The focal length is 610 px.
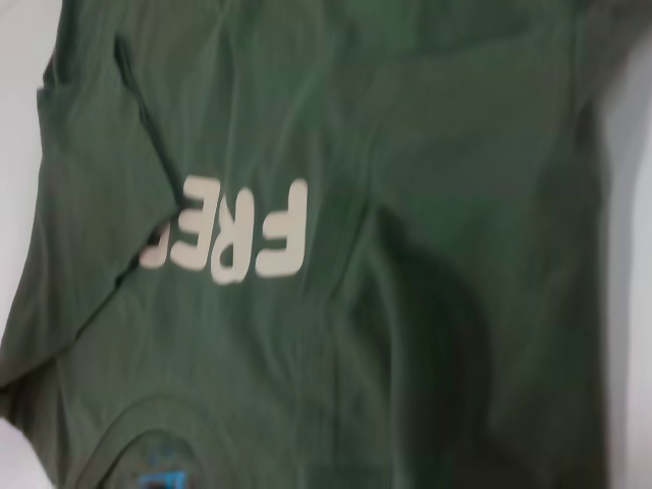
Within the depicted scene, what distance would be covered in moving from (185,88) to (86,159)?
12.1 centimetres

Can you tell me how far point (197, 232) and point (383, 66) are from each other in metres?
0.148

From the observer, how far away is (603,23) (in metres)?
0.210

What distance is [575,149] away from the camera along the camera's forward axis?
0.209 metres

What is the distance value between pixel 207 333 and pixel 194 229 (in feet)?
0.206

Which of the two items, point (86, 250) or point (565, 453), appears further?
point (86, 250)

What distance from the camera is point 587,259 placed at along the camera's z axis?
0.667 feet

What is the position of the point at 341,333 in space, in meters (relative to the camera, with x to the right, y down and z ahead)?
(0.004, 0.037, 0.264)

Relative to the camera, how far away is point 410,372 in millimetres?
236

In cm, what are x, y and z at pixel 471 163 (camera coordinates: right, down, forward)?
(5.3, -3.2, 23.5)

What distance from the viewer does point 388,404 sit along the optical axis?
24.2cm

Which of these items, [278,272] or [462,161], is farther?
[278,272]

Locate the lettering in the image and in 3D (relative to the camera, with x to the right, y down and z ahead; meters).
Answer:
[240, 229], at (-0.048, -0.009, 0.327)

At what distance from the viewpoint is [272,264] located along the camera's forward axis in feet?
0.998

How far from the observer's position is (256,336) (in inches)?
12.06

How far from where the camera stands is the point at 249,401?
304mm

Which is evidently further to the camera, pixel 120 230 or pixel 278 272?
pixel 120 230

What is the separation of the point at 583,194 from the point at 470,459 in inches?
4.07
